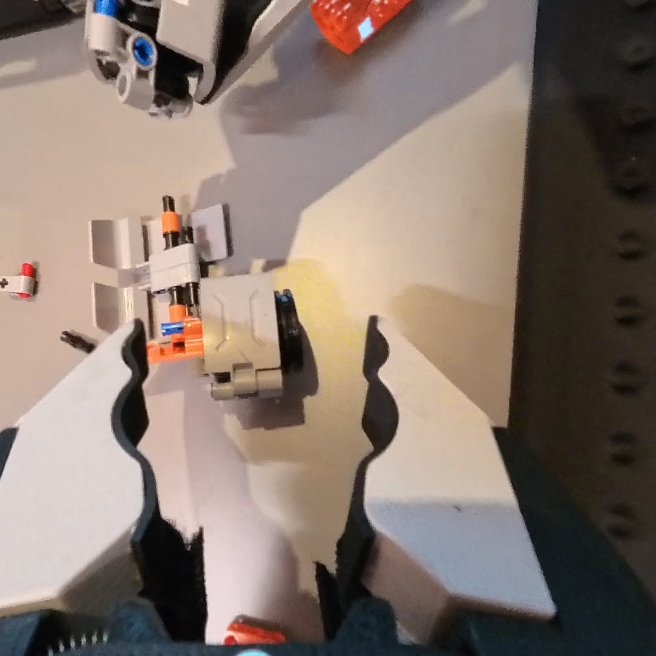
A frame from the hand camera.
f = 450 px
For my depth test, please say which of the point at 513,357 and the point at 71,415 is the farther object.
The point at 513,357.
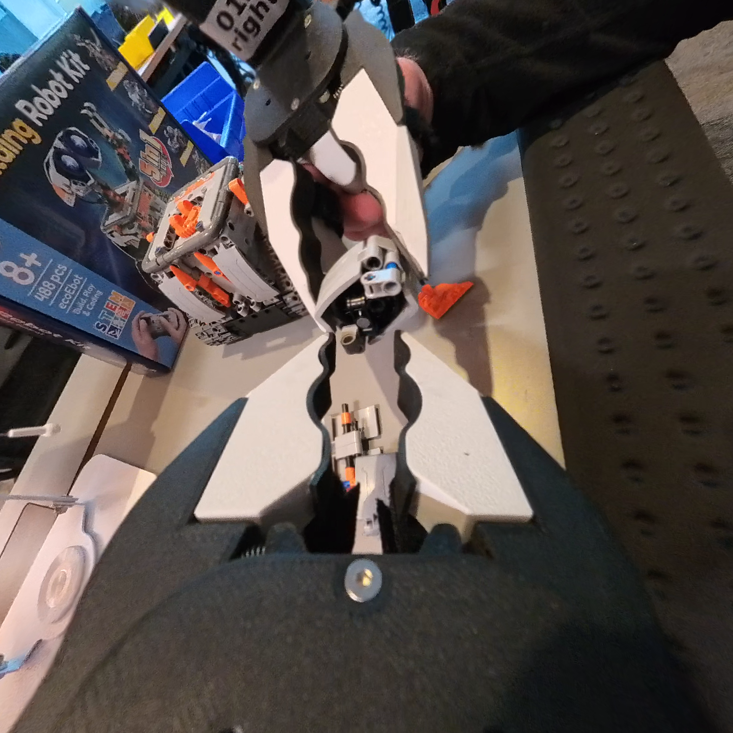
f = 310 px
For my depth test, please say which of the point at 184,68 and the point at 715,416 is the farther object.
The point at 184,68.
